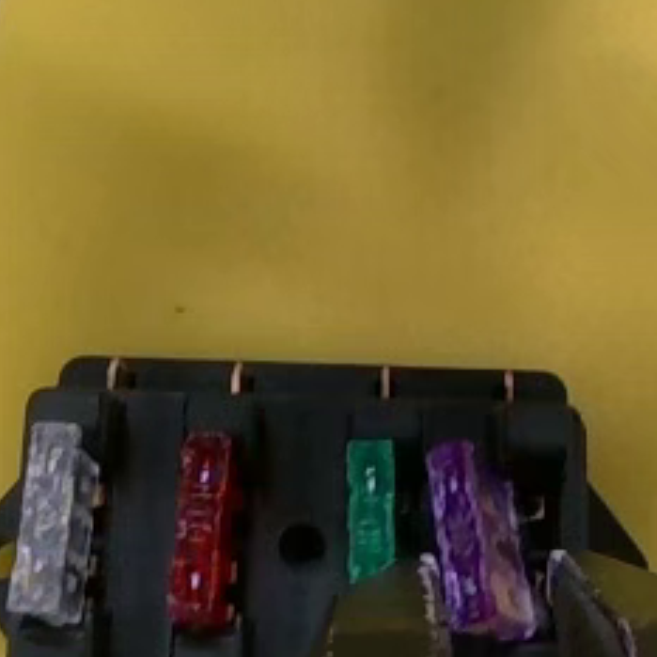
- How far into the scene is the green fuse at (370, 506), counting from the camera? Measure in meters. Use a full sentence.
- In camera coordinates, the green fuse at (370, 506) has a depth of 0.124 meters.
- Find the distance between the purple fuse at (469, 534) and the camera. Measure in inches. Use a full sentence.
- From the lens, the purple fuse at (469, 534) is about 4.7 inches away.
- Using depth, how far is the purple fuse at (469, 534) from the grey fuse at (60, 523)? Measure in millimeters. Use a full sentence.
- The vector from the purple fuse at (469, 534) to the grey fuse at (60, 523) has a length of 43 millimeters.
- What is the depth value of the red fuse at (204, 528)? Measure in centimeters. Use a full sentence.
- In this image, the depth of the red fuse at (204, 528) is roughly 12.1 centimeters.
